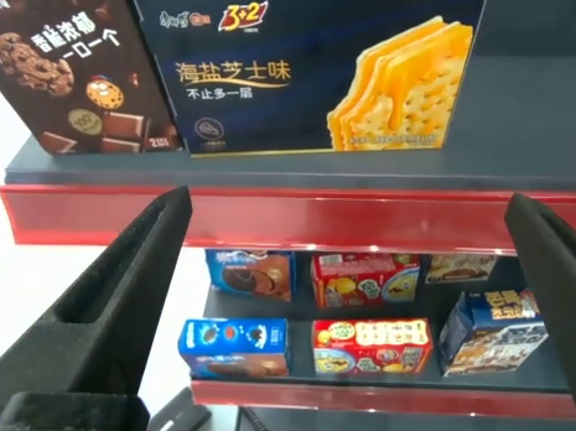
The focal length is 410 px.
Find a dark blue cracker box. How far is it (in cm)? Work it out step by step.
Location: (229, 347)
Opposite edges: (178, 348), (286, 348)
Apparent size = 286 - 178 = 108 px
True size: about 13.3 cm
Depth = focal length * true size / apparent size = 410 * 13.3 / 108 = 50.5 cm
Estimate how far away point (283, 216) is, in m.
0.25
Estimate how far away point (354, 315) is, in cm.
60.6
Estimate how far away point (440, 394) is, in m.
0.54
